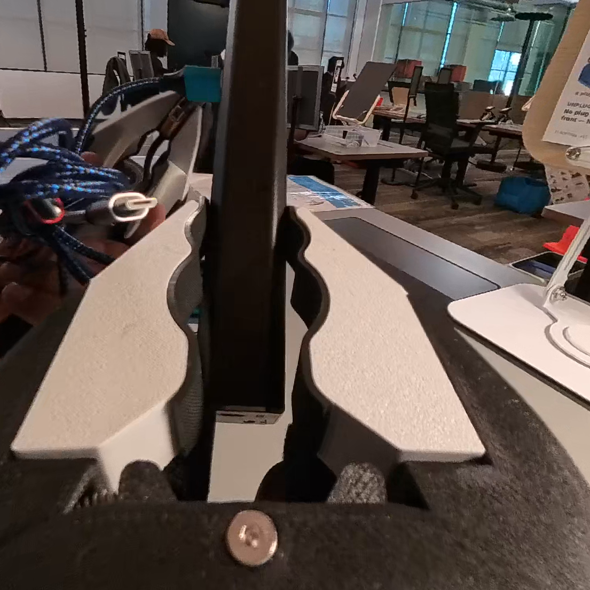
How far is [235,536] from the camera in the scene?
5.6 centimetres

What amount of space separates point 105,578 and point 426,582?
3.5cm

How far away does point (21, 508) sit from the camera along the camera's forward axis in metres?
0.057

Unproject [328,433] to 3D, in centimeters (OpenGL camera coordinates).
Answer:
(0.5, -2.2, -7.5)

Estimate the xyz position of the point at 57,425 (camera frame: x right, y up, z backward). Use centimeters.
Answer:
(-3.7, -1.9, -6.6)

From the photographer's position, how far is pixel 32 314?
0.675ft

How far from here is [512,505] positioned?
2.60 inches

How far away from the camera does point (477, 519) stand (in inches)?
2.51

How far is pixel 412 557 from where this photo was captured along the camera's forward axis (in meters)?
0.055

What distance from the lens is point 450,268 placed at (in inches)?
21.90

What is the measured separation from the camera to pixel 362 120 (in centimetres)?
282.8

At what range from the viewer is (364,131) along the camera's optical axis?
8.399 feet

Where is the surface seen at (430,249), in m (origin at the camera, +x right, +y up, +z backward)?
(0.182, 0.071, -0.609)
